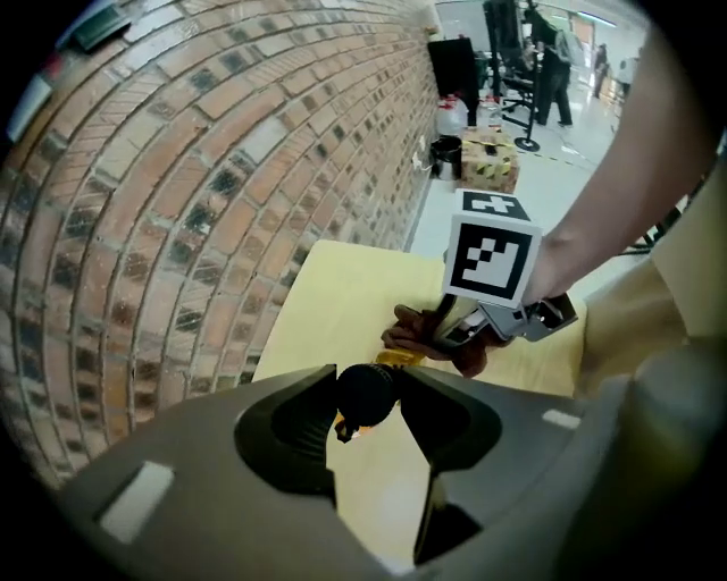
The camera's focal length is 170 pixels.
what is the distance from camera to the surface at [326, 263] minus the distance to the surface at [419, 372]
Answer:
0.325 meters
what is the distance from camera to the surface at [433, 230] minus the distance to the black cap at [365, 393]
Answer:
1.070 meters
what is the distance from camera to the surface at [417, 177] minus the distance to the surface at [408, 304]
Answer:
0.726 meters
what is the distance from camera to the surface at [342, 302] minus the distance to the surface at [445, 323]
Answer:
0.171 meters
How far apart are the black cap at [365, 393] and the surface at [417, 177] in real space, point to point?
Answer:
1.272 meters
I'm wondering how far the surface at [342, 302] is from the surface at [445, 323].
Answer:
0.220 meters
The surface at [326, 263] is how far from the surface at [419, 372]?
Answer:
0.362 meters
